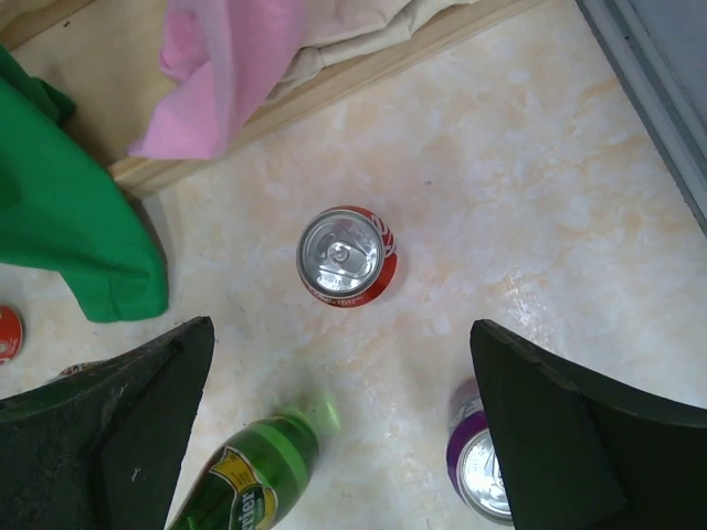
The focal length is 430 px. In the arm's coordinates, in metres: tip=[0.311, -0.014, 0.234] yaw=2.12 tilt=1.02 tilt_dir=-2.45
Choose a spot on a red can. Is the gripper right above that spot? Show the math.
Red can: at (346, 256)
Spot straight below the gripper: (405, 325)
Gap right in the image ≈ -0.024 m
Gap up in the image ≈ 0.042 m
Image right, in the arm's axes = (cos(yaw), sin(yaw)) = (cos(2.12), sin(2.12)) = (-0.522, 0.853)
Image up, in the arm's axes = (-sin(yaw), cos(yaw)) = (-0.853, -0.522)
Move = gap right × image right + gap up × image up = -0.024 × (-0.522, 0.853) + 0.042 × (-0.853, -0.522) = (-0.023, -0.042) m
New position = tip + move = (0.311, -0.014) + (-0.023, -0.042) = (0.288, -0.056) m
Length of the move = √((-0.023)² + (-0.042)²) = 0.048 m
Lined up (within 0.02 m)? 0.048 ≥ 0.02, so no
